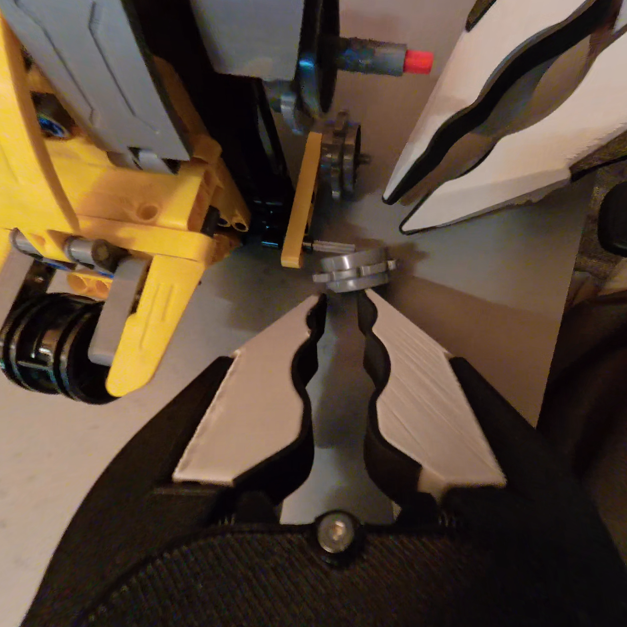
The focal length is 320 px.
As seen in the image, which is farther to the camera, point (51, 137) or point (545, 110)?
point (545, 110)

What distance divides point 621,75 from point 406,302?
0.103 m

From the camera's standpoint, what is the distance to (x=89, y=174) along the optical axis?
4.06 inches

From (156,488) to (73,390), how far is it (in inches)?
1.72

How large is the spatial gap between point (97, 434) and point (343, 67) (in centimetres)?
17.4

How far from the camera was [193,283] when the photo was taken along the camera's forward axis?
3.62 inches

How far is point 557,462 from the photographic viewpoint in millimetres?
61

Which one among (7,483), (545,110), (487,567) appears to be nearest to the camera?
(487,567)

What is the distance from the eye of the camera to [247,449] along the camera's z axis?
7.0 centimetres

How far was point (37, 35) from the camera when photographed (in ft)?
0.212

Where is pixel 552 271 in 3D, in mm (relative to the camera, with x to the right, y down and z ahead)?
(120, -21, 151)

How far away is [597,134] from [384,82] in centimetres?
14.0

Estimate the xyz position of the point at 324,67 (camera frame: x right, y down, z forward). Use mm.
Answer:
(4, -68, 92)

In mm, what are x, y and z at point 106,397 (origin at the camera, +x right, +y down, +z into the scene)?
(-60, 25, 99)

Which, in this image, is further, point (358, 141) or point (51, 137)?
point (358, 141)

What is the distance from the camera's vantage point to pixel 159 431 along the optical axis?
0.076 m

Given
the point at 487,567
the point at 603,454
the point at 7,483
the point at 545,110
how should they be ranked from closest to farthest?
the point at 487,567 → the point at 603,454 → the point at 7,483 → the point at 545,110

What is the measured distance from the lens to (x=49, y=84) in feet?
0.236

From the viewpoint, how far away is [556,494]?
5.6cm

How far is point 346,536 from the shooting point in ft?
0.166

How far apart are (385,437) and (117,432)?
13.6 cm

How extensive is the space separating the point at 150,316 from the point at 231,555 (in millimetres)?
62

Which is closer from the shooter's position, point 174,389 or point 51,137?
point 51,137
